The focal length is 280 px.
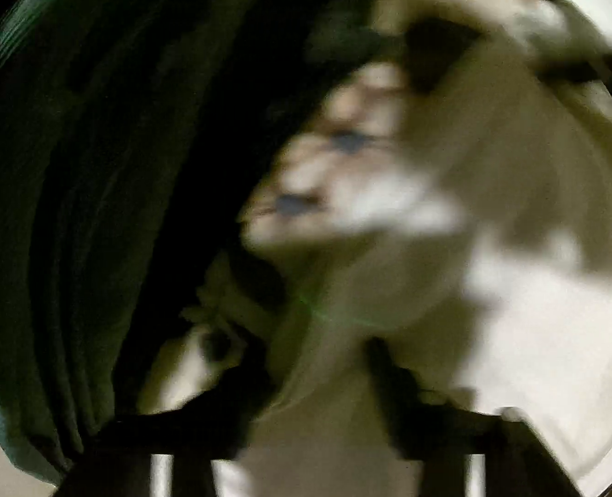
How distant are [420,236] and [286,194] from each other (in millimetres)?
47

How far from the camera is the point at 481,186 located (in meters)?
0.076

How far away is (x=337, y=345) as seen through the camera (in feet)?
0.303

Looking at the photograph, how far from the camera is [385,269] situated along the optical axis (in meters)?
0.087

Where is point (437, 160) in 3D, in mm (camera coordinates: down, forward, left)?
(-29, 80, -42)

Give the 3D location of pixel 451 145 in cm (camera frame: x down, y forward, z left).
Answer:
(-3.4, 7.8, -4.6)

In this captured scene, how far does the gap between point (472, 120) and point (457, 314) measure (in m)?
0.065

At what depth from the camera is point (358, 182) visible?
0.287 ft

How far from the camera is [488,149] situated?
7.4 centimetres

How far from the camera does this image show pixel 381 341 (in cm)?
9.0

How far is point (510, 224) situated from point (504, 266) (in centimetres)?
1.4

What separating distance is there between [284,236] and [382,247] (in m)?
0.033

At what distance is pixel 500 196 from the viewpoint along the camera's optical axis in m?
0.075

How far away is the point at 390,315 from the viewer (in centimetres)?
8.8

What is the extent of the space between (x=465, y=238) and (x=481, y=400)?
2.33 inches

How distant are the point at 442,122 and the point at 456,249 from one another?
4.2 cm

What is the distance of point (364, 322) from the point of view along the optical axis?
3.57 inches

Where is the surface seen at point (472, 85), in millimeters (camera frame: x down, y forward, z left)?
(-59, 75, -58)
